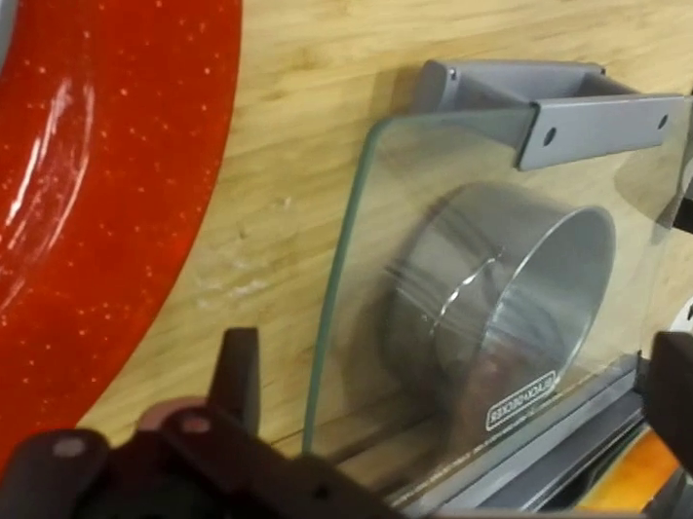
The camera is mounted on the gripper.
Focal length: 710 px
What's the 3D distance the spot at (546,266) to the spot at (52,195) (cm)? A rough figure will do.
Approx. 24 cm.
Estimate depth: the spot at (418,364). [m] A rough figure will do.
Approx. 0.32 m.
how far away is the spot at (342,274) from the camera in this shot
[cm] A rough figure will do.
Approx. 28 cm.
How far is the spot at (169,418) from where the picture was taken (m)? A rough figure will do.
Approx. 0.11 m.
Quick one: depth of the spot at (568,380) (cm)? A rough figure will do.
Approx. 39 cm.
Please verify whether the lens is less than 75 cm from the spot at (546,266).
Yes.
